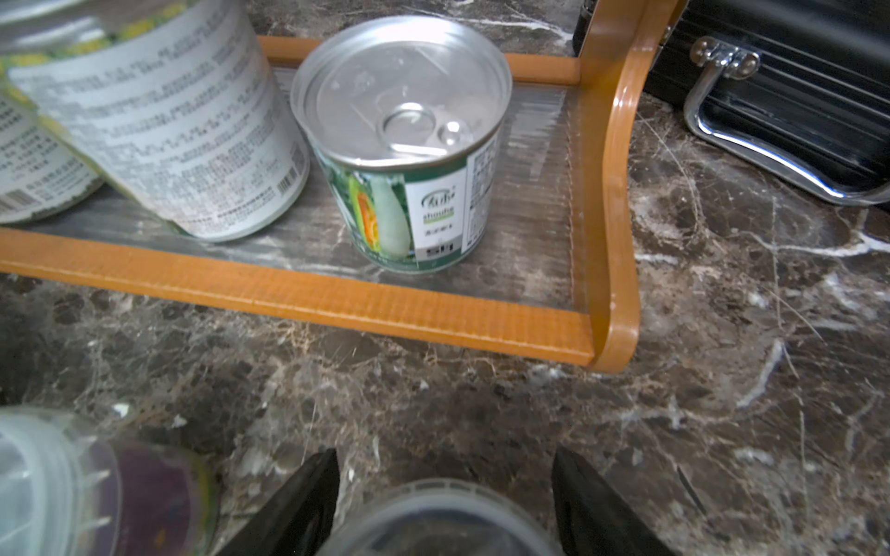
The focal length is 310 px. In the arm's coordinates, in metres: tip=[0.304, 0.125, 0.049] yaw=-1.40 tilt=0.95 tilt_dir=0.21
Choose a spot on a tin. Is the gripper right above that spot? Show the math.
Tin: at (400, 93)
Going straight down, the gripper lands at: (446, 462)
Offset right in the image ~ -0.015 m
Offset up in the image ~ 0.104 m
Image right, in the arm's axes = (cos(yaw), sin(yaw)) = (cos(-1.40), sin(-1.40)) = (0.170, -0.985)
Image up, in the arm's axes = (-sin(yaw), cos(yaw)) = (0.985, 0.170)
Move = offset right * image right + offset up * image up = -0.015 * (0.170, -0.985) + 0.104 * (0.985, 0.170) = (0.100, 0.032) m
Goal = tip + move = (0.304, 0.125) + (0.100, 0.032) = (0.404, 0.157) m
Length of the move = sqrt(0.100**2 + 0.032**2) = 0.105 m
Lined up (within 0.02 m)? 0.105 >= 0.02, so no
